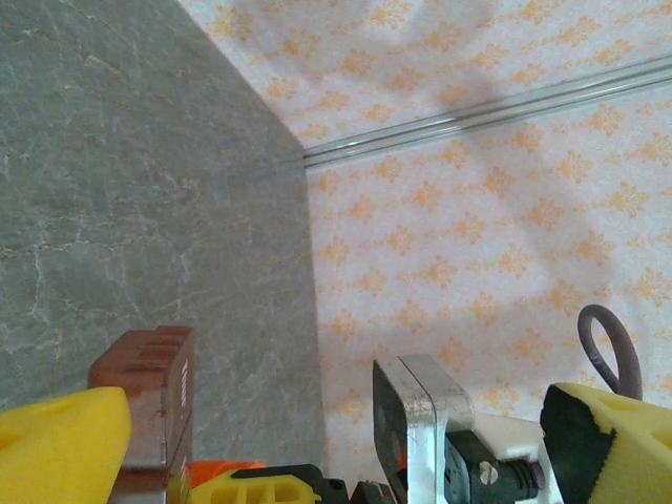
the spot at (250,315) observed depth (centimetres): 50.7
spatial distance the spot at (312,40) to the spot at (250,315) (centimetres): 37.4
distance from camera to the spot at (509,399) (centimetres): 65.0
